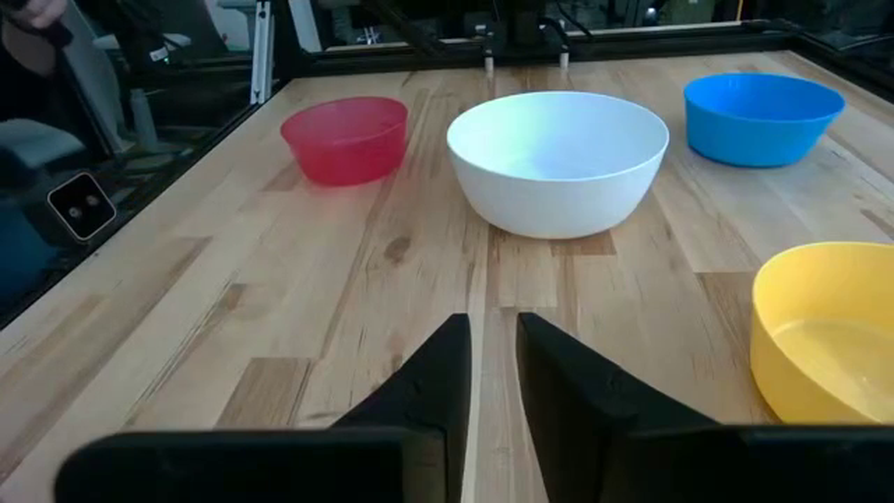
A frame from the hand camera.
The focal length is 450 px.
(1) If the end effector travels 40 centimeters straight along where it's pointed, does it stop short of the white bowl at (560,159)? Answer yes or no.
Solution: No.
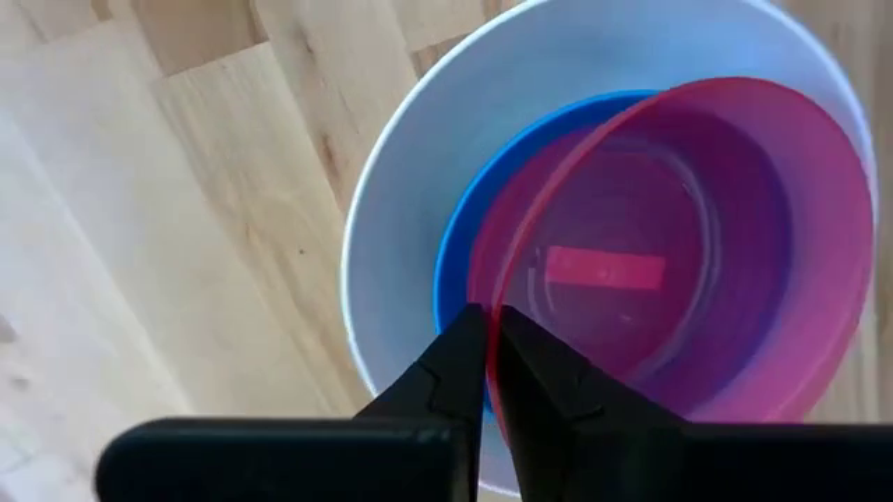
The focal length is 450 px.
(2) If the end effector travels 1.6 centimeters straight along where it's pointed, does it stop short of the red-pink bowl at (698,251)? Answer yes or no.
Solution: Yes.
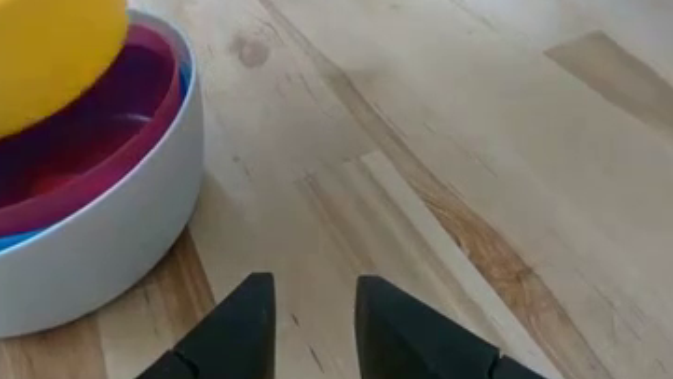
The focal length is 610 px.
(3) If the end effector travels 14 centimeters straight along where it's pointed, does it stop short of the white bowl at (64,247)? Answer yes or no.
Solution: No.
